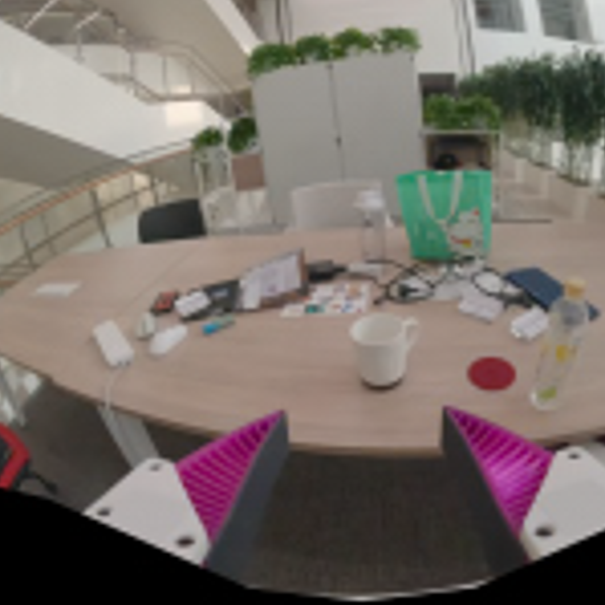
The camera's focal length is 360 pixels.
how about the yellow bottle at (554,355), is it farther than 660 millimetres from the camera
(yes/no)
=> no
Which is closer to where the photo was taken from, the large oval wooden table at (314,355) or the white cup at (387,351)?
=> the white cup
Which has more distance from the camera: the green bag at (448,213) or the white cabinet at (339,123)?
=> the white cabinet
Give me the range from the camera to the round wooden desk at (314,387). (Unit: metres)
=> 0.639 metres
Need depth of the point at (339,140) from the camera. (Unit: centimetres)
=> 303.6 centimetres
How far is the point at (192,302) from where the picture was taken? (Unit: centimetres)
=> 97.7 centimetres
